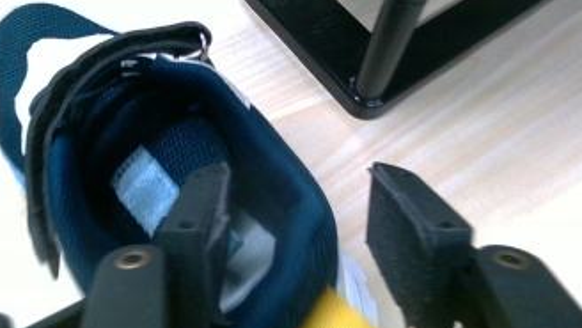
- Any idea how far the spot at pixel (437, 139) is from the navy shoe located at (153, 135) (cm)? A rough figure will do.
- About 15 cm
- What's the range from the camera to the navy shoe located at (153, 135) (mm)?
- About 154 mm
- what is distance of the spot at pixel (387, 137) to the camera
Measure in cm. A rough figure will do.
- About 21 cm
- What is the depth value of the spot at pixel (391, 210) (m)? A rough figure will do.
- About 0.09 m
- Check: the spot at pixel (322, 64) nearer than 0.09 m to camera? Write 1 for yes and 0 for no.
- 0
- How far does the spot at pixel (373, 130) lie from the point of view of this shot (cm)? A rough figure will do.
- About 21 cm
